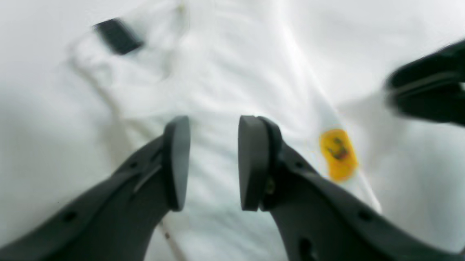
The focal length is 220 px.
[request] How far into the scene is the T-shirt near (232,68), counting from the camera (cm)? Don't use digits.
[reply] twenty-one centimetres
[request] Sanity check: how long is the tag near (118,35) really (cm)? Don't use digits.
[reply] four centimetres
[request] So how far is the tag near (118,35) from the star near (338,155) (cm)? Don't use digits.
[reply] twenty-four centimetres
